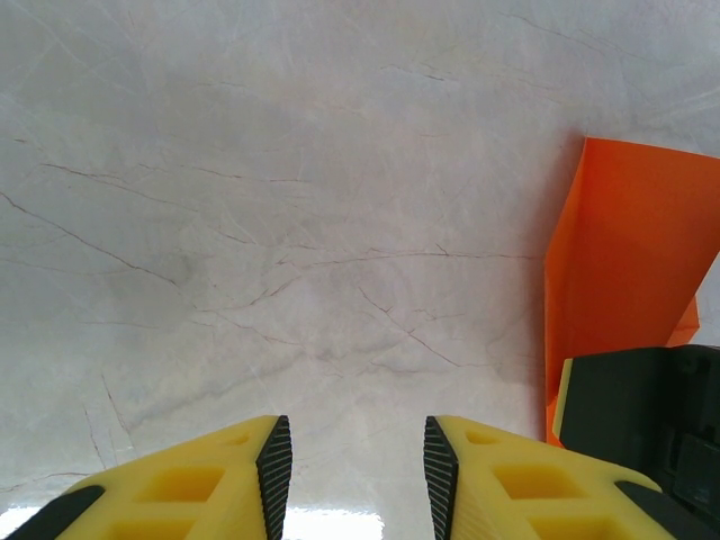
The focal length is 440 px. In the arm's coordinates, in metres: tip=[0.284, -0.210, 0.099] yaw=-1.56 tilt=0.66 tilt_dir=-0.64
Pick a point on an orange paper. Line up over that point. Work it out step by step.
Orange paper: pixel (633, 250)
Where the gripper would land: (263, 376)
Error right in the image ≈ 0.170 m
Error up in the image ≈ 0.051 m
Image right, in the arm's axes = (cos(yaw), sin(yaw)) = (cos(-1.56), sin(-1.56)) = (0.011, -1.000)
Image up, in the arm's axes = (-sin(yaw), cos(yaw)) = (1.000, 0.011)
Move = error right × image right + error up × image up = 0.170 × (0.011, -1.000) + 0.051 × (1.000, 0.011) = (0.053, -0.169) m
Target = tip + move = (0.284, -0.210) + (0.053, -0.169) = (0.337, -0.379) m
Length of the move = √(0.053² + (-0.169)²) = 0.177 m
Already lined up (within 0.02 m)? 0.177 ≥ 0.02, so no
